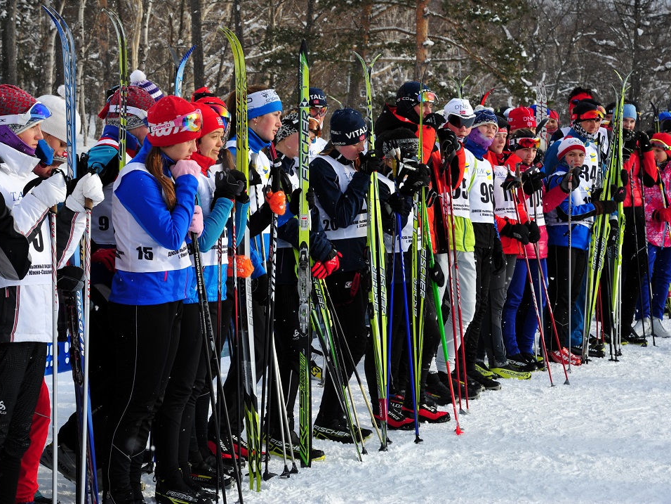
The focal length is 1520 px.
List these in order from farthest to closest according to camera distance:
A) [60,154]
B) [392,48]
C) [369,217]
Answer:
[392,48] → [369,217] → [60,154]

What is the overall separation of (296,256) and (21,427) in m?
2.60

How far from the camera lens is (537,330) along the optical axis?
15.1 m

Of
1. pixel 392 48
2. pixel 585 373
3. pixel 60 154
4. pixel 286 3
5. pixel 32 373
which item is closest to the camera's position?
pixel 32 373

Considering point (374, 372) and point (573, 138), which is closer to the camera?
point (374, 372)

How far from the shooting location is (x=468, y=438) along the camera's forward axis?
9106 millimetres

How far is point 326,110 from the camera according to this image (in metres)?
10.8

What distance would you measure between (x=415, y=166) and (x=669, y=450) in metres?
2.31

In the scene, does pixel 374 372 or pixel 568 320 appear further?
pixel 568 320

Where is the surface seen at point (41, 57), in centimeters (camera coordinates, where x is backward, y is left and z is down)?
(-4782, 923, -609)

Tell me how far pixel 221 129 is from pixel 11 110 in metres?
1.67

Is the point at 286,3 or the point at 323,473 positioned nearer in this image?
the point at 323,473

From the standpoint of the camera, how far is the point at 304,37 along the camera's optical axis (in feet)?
106

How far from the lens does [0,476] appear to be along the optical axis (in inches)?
230

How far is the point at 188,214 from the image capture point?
637 centimetres

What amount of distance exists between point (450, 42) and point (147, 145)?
27.3 m

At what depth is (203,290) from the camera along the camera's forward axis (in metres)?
6.66

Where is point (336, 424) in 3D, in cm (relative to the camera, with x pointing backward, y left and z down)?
(-924, -1, 105)

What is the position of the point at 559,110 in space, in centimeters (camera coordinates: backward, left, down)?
(-6656, -979, -619)

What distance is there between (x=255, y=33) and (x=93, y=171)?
1468 inches

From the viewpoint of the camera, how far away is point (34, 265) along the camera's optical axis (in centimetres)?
589

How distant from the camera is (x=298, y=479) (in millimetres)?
7667

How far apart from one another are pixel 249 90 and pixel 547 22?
198 ft
